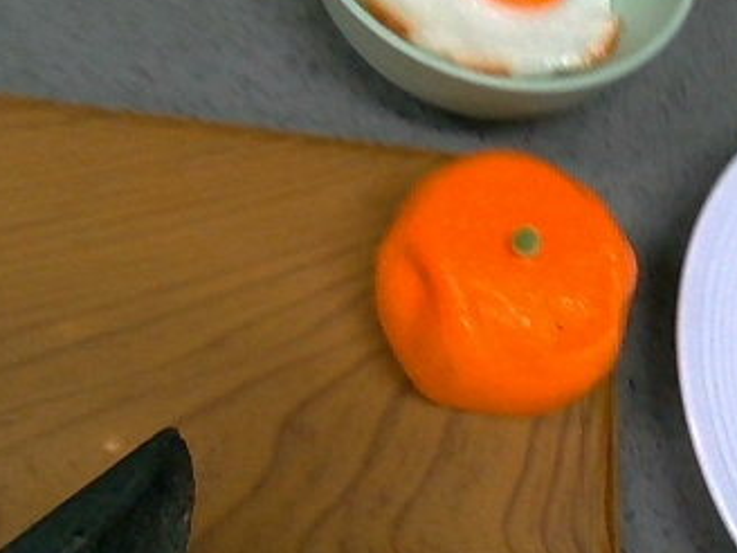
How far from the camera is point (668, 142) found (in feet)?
1.085

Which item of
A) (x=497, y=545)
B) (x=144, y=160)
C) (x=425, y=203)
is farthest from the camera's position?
(x=144, y=160)

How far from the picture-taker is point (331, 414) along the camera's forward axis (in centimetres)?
26.7

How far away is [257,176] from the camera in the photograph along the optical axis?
0.958 ft

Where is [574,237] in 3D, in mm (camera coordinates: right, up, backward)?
(54, 10, -232)

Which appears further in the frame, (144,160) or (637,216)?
(637,216)

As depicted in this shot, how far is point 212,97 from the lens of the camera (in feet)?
1.027

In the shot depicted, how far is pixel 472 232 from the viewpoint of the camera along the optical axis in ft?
0.753

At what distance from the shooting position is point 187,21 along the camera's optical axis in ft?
1.058

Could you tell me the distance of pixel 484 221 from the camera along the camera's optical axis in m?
0.231

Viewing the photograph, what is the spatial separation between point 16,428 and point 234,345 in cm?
6.2

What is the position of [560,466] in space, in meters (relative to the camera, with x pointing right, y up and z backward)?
(0.059, -0.059, -0.270)

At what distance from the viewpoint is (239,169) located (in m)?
0.292

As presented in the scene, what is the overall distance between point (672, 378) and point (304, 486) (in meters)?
0.131

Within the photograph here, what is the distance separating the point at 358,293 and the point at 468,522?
0.077m

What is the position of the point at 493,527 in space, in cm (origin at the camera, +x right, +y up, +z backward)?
(3.7, -7.4, -26.1)

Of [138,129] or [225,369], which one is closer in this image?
[225,369]

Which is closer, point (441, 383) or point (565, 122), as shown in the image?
point (441, 383)

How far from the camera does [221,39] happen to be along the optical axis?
32.1 cm

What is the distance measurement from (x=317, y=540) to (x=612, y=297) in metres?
0.107

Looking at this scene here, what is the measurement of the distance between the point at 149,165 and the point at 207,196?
0.068 feet

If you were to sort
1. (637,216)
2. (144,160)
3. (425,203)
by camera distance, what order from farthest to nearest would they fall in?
(637,216) > (144,160) > (425,203)

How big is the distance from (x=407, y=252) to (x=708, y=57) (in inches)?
7.35
